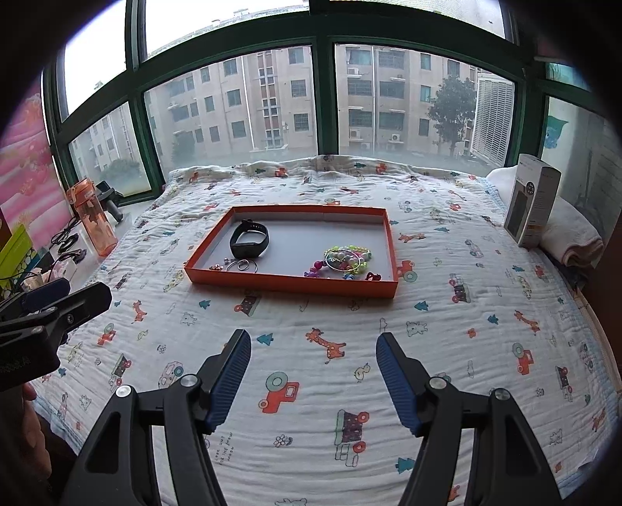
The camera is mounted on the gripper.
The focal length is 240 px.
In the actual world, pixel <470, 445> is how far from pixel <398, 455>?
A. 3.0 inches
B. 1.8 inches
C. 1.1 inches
A
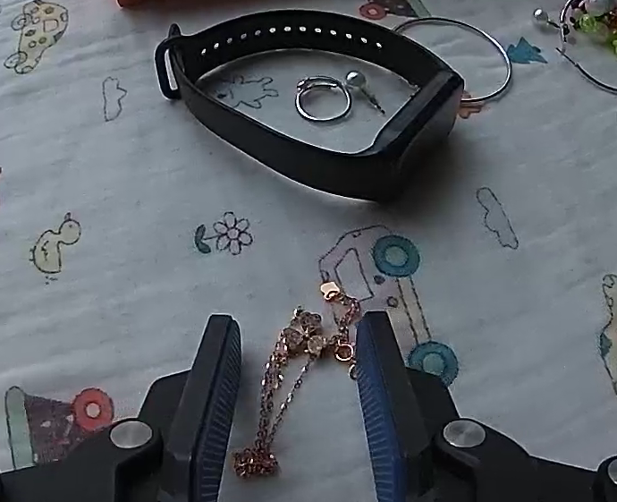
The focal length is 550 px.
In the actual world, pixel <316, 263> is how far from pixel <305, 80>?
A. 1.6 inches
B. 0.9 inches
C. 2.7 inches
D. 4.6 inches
C
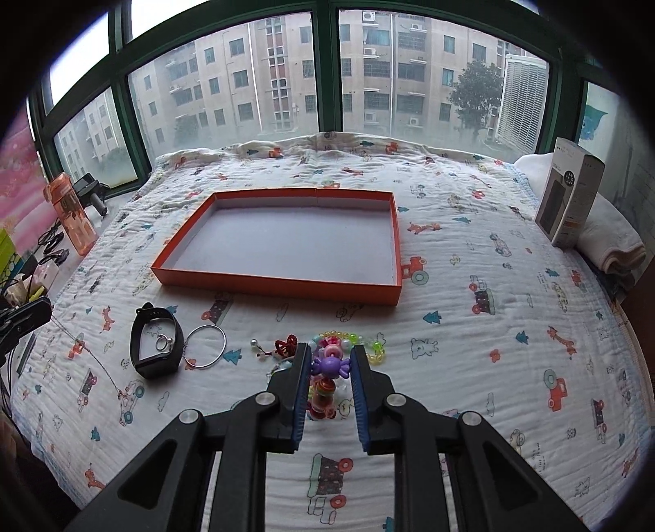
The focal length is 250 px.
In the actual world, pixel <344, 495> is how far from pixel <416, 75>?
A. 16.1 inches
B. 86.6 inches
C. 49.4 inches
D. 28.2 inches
D
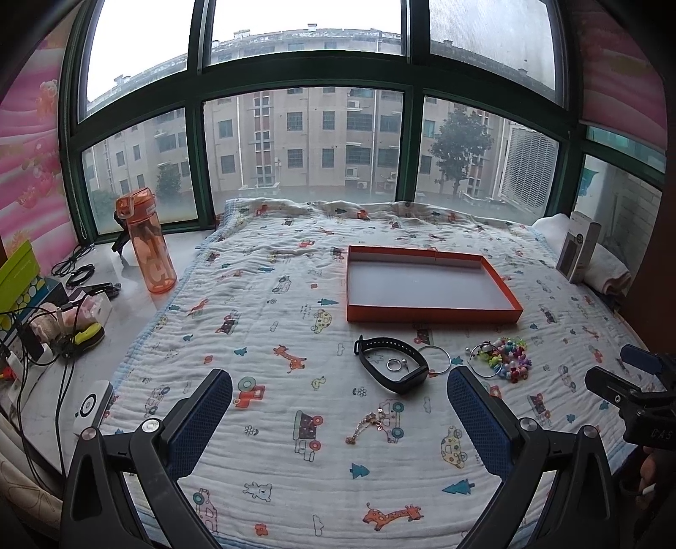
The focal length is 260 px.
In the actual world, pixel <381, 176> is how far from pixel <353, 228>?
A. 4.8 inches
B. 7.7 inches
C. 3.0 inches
B
